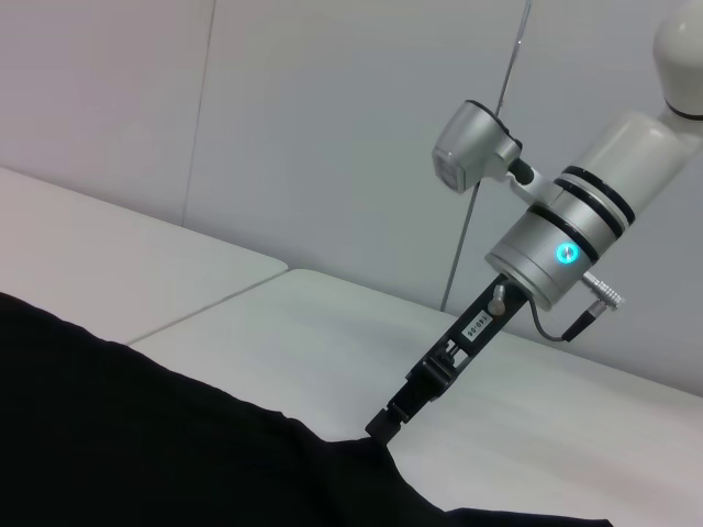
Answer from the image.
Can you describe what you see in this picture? A silver and white robot arm with a black gripper holds up part of a black cloth over a white surface, with pale panelled walls behind.
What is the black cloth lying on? A white surface
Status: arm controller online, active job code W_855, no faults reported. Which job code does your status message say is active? The active job code is W_855.
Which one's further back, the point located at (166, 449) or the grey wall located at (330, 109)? The grey wall
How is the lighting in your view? Bright, with a pinkish tint at the left
